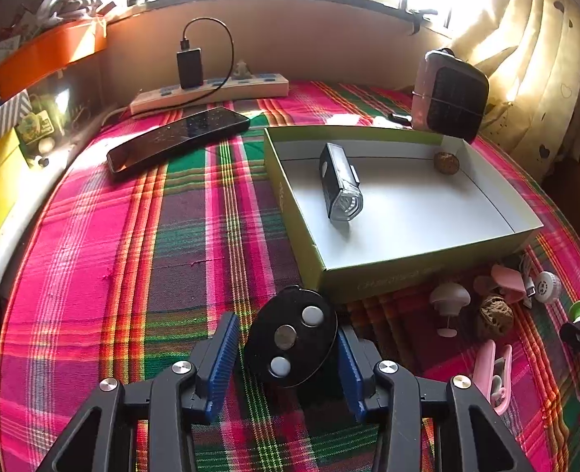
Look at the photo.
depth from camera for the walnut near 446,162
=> 0.226 m.
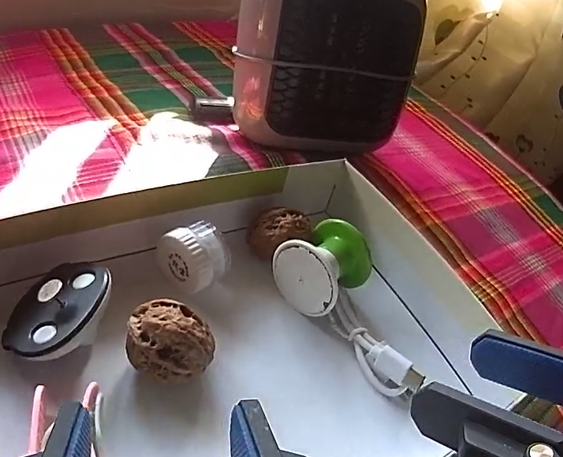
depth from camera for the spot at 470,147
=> 0.424 m.
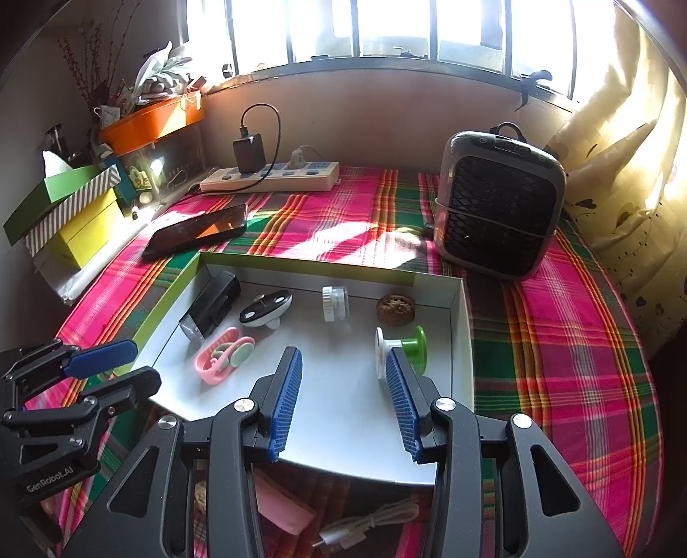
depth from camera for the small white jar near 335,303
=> 0.193 m.
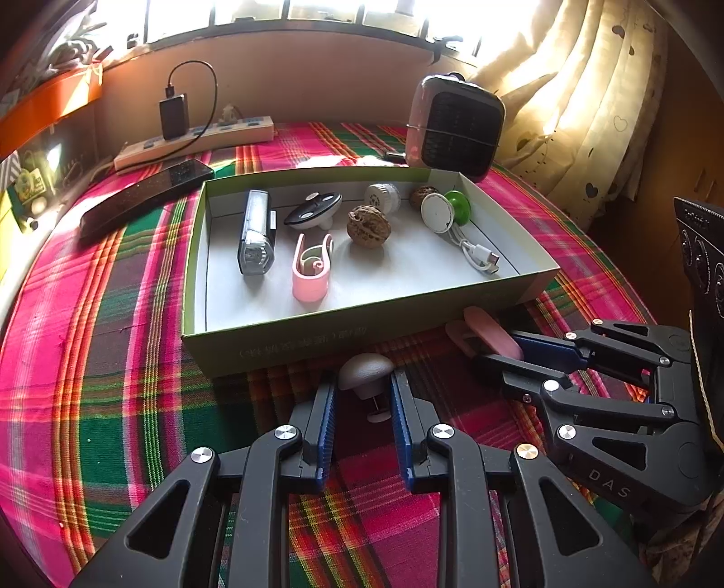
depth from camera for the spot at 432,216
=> 0.221 m.
